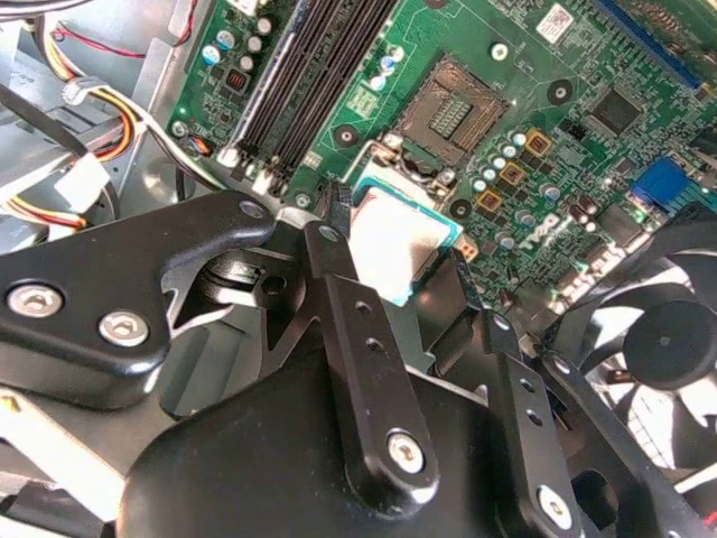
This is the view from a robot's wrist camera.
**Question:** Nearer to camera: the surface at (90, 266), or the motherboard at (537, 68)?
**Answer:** The surface at (90, 266), it seems.

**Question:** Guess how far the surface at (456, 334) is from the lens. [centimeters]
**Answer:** 12.9 cm or so.

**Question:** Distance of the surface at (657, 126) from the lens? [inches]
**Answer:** I'd estimate 8.6 in.

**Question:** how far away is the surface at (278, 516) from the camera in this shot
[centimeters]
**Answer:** Approximately 5.5 cm.

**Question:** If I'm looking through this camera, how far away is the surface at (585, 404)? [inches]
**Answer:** 4.3 in.

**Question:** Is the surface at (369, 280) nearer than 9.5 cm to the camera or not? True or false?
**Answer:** false

